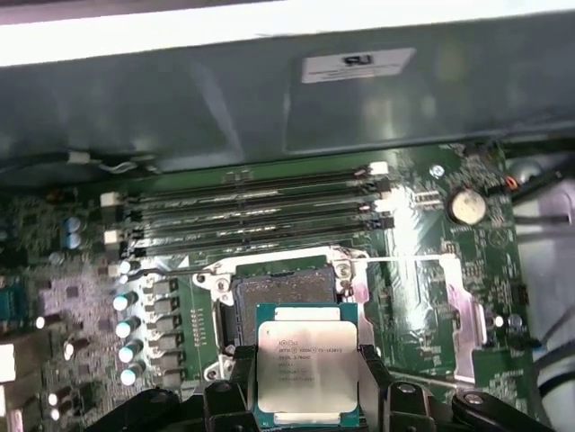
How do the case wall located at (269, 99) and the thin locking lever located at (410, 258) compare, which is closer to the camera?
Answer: the case wall
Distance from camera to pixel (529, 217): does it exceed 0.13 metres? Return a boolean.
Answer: true
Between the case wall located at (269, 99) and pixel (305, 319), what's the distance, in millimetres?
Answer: about 92 millimetres
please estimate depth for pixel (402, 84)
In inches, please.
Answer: about 4.7 inches
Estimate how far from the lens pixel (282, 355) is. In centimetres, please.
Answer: about 15.2 centimetres
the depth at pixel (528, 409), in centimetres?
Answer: about 21.0 centimetres
